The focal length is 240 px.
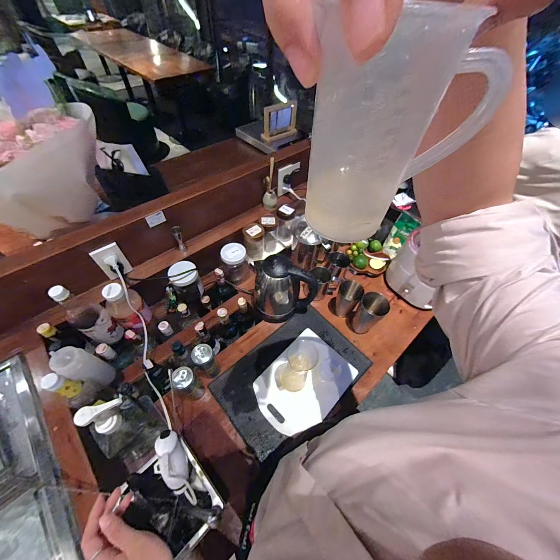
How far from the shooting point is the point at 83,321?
63.3 centimetres

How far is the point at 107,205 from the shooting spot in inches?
38.99

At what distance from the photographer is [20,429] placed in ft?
1.69

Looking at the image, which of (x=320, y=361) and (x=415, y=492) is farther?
(x=320, y=361)

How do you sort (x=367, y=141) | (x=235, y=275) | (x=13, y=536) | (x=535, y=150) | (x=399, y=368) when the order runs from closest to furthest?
(x=367, y=141), (x=13, y=536), (x=535, y=150), (x=235, y=275), (x=399, y=368)

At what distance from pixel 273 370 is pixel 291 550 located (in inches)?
20.48

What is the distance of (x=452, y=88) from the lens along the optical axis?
9.4cm

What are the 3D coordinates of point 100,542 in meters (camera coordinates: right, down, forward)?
(-0.223, 0.326, 0.300)

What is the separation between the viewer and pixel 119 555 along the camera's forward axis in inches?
11.60

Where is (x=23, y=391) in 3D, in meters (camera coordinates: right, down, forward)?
(-0.586, 0.254, 0.551)

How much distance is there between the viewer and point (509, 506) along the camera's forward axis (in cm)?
15.8

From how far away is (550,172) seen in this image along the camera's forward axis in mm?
579

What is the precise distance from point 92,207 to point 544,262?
0.91m

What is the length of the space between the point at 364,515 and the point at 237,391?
0.56 meters

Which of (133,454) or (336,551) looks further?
(133,454)

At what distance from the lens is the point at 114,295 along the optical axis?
2.080 ft

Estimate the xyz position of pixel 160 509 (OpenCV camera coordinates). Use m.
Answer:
(-0.244, 0.468, 0.492)

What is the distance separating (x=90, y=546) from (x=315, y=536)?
11.76 inches

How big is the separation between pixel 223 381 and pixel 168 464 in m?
0.29

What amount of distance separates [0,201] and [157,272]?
0.37 meters

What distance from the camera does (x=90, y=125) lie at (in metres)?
0.61

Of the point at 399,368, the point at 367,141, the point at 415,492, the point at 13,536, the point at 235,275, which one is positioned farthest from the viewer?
the point at 399,368

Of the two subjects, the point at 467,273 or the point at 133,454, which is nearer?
the point at 467,273
